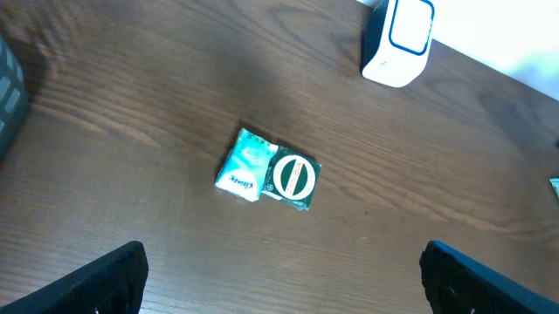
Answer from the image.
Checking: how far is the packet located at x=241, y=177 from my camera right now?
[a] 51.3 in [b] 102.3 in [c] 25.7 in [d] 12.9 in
d
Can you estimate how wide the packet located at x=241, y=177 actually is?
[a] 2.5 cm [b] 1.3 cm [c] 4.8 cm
c
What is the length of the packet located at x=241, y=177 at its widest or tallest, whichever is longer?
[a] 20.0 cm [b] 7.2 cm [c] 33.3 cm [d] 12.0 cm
b
